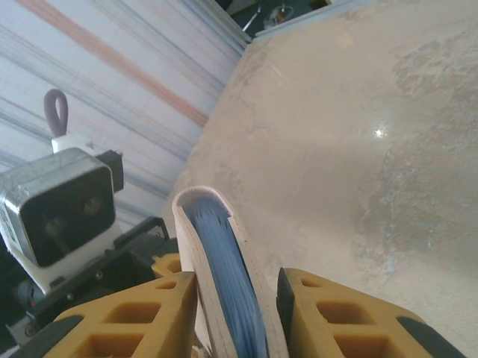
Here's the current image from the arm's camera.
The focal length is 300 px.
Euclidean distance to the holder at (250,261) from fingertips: 0.011 metres
